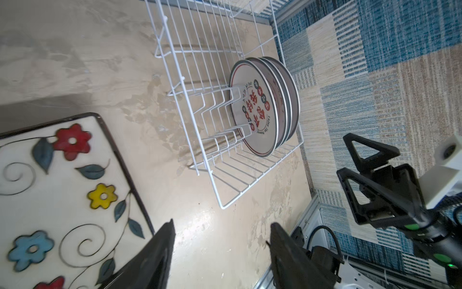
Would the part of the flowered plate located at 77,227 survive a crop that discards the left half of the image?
no
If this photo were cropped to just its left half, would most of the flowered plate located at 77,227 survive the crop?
yes
